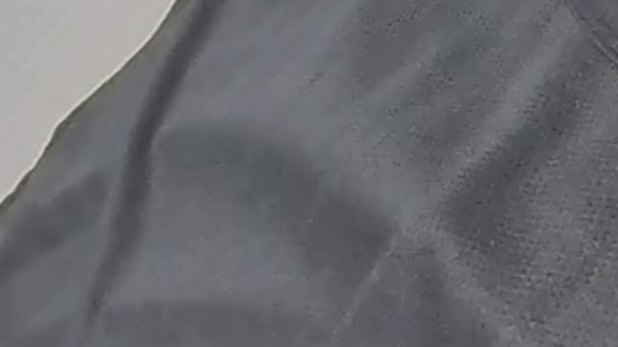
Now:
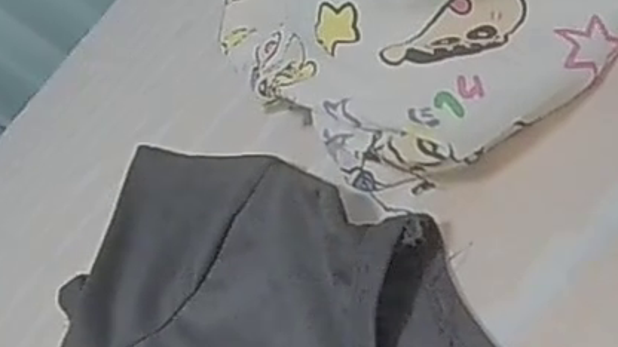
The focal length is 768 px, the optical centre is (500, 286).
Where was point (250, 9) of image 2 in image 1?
out of view
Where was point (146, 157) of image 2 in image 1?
out of view
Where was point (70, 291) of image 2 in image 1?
out of view
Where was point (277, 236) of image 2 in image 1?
out of view
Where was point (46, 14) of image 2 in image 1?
out of view
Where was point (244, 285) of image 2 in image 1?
out of view
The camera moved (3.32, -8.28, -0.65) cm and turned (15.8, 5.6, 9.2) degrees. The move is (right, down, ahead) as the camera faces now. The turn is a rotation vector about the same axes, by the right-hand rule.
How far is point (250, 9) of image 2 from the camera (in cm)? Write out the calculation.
In image 1: out of view, so can't triangulate
Estimated depth ≈ 42.2 cm
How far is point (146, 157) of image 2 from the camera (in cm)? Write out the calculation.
In image 1: out of view, so can't triangulate
Estimated depth ≈ 41.4 cm
